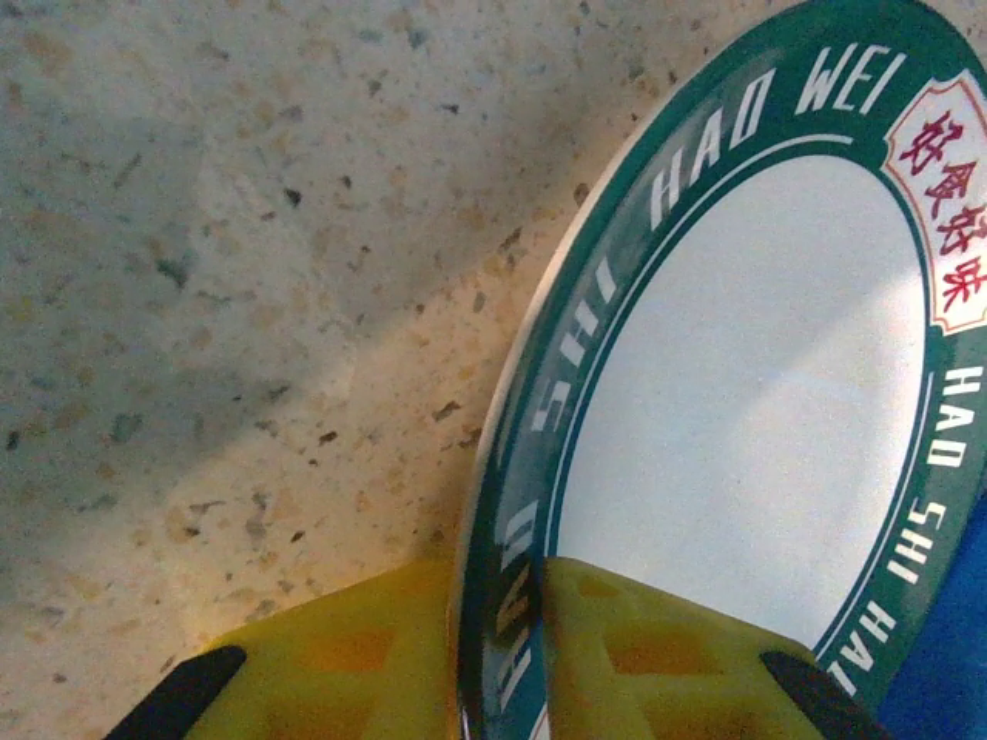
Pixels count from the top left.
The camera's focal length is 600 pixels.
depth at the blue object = 20.7 cm
